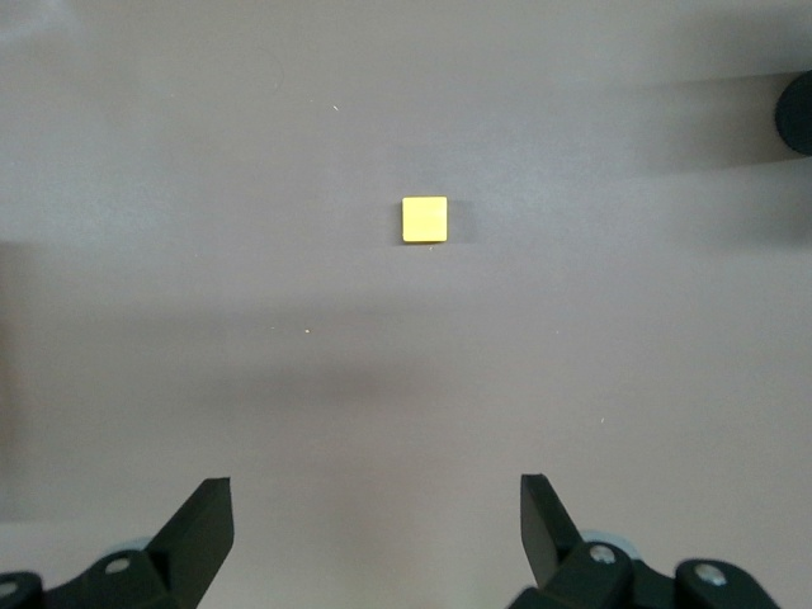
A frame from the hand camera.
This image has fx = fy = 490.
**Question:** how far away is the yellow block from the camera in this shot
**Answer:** 21.7in from the camera.

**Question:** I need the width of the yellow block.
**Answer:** Somewhere near 1.9in.

